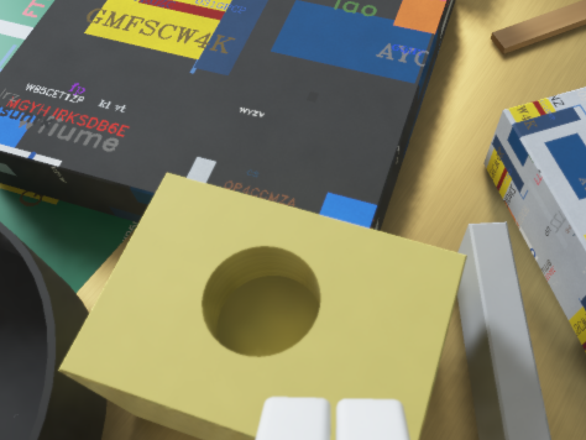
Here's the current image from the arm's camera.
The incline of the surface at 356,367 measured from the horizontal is 0 deg.
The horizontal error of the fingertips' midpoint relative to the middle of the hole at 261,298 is 4.3 centimeters.
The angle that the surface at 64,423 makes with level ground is 90 deg.
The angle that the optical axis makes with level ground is 59 deg.
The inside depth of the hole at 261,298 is 1.9 centimeters.
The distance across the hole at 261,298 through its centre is 3.1 centimeters.
